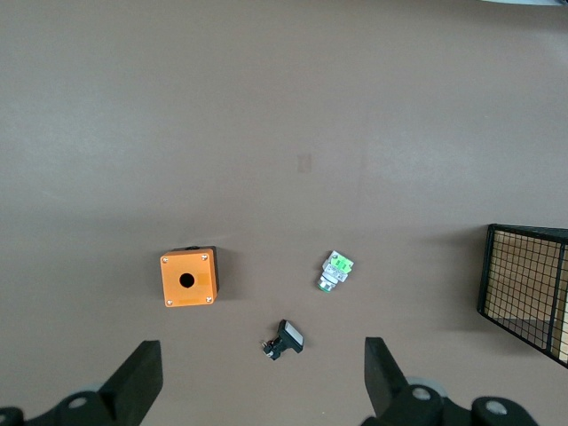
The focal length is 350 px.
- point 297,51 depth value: 535mm.
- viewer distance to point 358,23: 535mm.
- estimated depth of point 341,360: 591mm.
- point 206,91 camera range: 535mm.
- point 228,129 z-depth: 542mm.
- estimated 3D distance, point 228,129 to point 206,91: 66mm.
